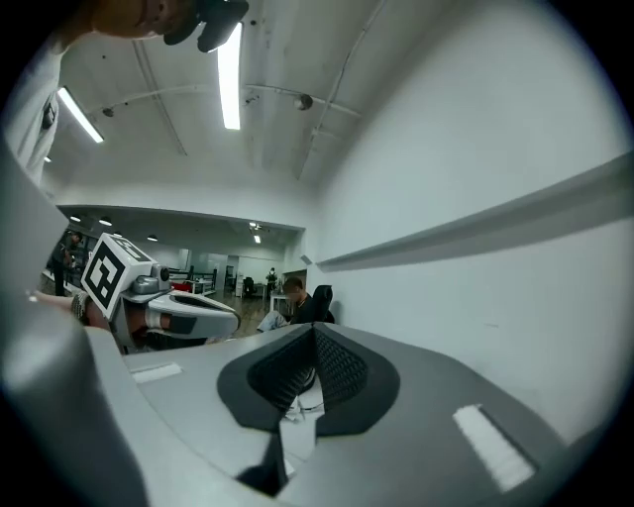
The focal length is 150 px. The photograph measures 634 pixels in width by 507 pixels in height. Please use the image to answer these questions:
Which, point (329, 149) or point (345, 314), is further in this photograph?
point (329, 149)

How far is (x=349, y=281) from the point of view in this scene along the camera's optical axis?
1.783m

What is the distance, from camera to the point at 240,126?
4.455 feet

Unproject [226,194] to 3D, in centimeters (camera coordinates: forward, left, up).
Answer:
(241.2, 169.0, 102.8)

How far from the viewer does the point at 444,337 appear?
62.0 cm

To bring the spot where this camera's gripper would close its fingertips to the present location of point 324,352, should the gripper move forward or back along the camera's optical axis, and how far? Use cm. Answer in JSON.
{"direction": "back", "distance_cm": 2.1}

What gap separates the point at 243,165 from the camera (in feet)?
8.546

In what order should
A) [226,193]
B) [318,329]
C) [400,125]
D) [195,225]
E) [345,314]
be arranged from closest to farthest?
[318,329], [400,125], [345,314], [226,193], [195,225]

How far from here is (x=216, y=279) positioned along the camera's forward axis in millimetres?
4735

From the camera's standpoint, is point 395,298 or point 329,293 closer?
point 395,298

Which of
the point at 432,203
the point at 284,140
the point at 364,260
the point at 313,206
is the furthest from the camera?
the point at 313,206

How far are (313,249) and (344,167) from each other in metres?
1.528

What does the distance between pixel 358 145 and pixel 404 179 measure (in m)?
1.024

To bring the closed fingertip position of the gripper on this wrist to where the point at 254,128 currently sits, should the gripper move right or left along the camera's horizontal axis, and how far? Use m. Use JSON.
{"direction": "left", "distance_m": 0.979}

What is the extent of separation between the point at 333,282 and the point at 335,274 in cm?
13.3

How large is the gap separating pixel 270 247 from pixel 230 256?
1584mm

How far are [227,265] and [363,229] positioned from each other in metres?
5.259

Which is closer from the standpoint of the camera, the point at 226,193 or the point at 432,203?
the point at 432,203

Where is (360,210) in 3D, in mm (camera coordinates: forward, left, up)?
(1445, -429, 401)

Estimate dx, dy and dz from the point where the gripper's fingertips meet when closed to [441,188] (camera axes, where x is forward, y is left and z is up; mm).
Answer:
(527, -675, 385)

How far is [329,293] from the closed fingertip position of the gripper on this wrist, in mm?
1712

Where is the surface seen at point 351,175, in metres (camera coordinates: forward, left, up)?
(1.676, -0.407, 0.903)

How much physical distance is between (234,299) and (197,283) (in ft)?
4.566

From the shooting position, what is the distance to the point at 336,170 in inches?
85.66

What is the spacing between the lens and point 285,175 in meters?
2.901

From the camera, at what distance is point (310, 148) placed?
2.017 meters

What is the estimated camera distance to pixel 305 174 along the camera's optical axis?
2825 mm
